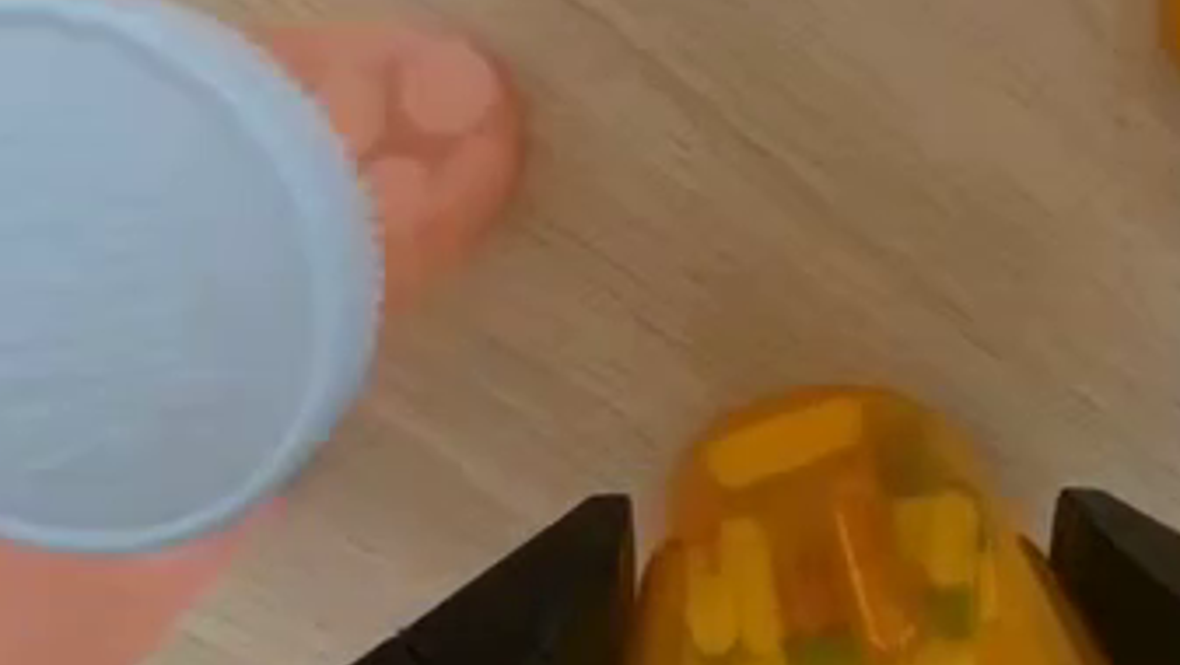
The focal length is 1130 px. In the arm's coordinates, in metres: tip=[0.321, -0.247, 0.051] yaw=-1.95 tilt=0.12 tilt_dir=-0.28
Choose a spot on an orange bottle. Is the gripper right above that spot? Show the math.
Orange bottle: pixel (831, 586)
Where the gripper would land: (842, 542)
Gap right in the image ≈ -0.003 m
Gap up in the image ≈ 0.007 m, after correcting for the viewing angle (in raw pixels, the point is below the landing spot)
Image right, in the arm's axes = (cos(yaw), sin(yaw)) = (cos(-1.95), sin(-1.95)) = (-0.370, -0.929)
Image up, in the arm's axes = (-sin(yaw), cos(yaw)) = (0.929, -0.370)
Move = gap right · image right + gap up · image up = -0.003 · (-0.370, -0.929) + 0.007 · (0.929, -0.370) = (0.008, 0.000) m
New position = tip + move = (0.321, -0.247) + (0.008, 0.000) = (0.329, -0.247) m
Distance to move = √(0.008² + 0.000²) = 0.008 m
Lined up (within 0.02 m)? 0.008 < 0.02, so yes
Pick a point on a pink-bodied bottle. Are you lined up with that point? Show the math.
Pink-bodied bottle: pixel (92, 288)
Where the gripper would land: (842, 542)
Gap right in the image ≈ -0.041 m
Gap up in the image ≈ 0.033 m
Image right, in the arm's axes = (cos(yaw), sin(yaw)) = (cos(-1.95), sin(-1.95)) = (-0.370, -0.929)
Image up, in the arm's axes = (-sin(yaw), cos(yaw)) = (0.929, -0.370)
Move = gap right · image right + gap up · image up = -0.041 · (-0.370, -0.929) + 0.033 · (0.929, -0.370) = (0.046, 0.026) m
New position = tip + move = (0.321, -0.247) + (0.046, 0.026) = (0.367, -0.221) m
Distance to move = √(0.046² + 0.026²) = 0.053 m
Lined up (within 0.02 m)? 0.053 ≥ 0.02, so no
